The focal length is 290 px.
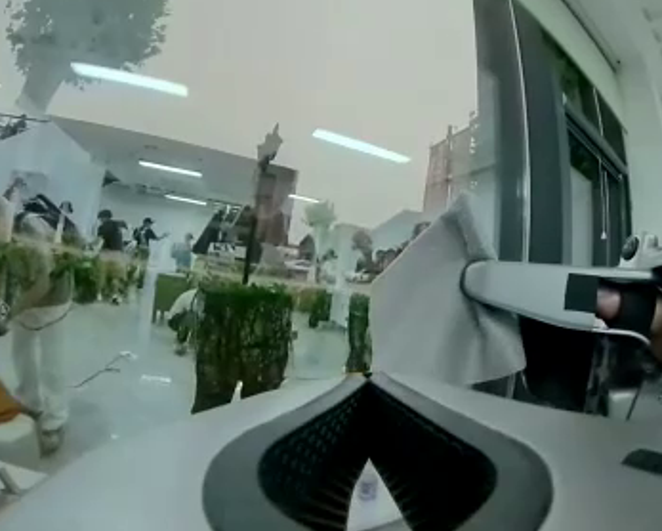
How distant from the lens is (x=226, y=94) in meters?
0.638

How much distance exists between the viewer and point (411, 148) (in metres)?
0.841

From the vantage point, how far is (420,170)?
0.854m

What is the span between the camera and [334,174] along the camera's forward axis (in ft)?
2.513

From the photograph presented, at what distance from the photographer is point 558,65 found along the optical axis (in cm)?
71.1

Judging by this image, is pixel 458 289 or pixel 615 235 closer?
pixel 458 289

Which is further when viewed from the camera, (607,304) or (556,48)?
(556,48)

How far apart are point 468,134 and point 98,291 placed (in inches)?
47.23

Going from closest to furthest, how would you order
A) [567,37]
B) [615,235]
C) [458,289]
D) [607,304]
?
1. [607,304]
2. [458,289]
3. [567,37]
4. [615,235]

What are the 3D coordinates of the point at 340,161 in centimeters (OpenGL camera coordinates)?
(2.4, 29.1, -77.1)

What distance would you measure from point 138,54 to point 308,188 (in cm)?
54.5

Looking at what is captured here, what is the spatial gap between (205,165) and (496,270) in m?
0.660

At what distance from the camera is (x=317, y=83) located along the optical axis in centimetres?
72.3

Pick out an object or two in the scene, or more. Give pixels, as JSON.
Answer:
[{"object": "cloth", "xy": [445, 306]}]

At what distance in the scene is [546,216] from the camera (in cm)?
73.1

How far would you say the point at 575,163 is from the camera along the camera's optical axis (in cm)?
90.9

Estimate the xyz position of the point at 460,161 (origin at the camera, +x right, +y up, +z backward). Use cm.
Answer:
(44.8, 35.9, -89.3)
